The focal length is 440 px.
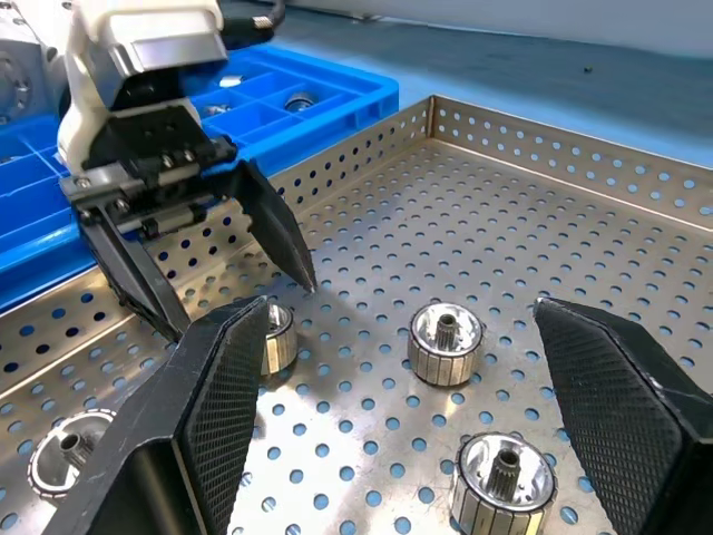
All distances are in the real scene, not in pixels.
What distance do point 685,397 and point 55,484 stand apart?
0.667 feet

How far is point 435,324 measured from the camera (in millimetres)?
214

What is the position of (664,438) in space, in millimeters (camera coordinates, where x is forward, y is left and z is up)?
(60, -44, -23)

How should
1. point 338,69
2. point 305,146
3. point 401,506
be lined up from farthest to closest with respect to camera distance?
point 338,69 > point 305,146 > point 401,506

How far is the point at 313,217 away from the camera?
0.32 meters

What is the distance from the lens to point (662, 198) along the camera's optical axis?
0.972 feet

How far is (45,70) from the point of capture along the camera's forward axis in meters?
0.20

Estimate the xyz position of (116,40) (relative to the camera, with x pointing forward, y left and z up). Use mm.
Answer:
(135, 73, 73)

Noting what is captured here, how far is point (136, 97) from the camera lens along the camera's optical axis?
164 mm

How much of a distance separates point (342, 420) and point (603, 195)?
0.26 metres

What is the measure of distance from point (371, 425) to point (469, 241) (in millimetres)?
148

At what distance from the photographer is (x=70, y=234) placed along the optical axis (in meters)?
0.22

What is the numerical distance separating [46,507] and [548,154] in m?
0.37

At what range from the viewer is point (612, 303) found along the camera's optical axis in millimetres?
243

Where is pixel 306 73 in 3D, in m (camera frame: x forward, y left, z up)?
(0.428, 0.042, 0.197)

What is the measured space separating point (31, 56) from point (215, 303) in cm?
15.0

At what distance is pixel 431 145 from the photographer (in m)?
0.40

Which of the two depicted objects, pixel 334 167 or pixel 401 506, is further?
pixel 334 167

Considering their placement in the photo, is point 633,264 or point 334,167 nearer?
point 633,264

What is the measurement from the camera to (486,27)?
0.64m

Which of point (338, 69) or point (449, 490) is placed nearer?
point (449, 490)

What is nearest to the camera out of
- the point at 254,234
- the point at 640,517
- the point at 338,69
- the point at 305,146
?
the point at 640,517

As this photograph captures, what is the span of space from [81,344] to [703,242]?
383mm
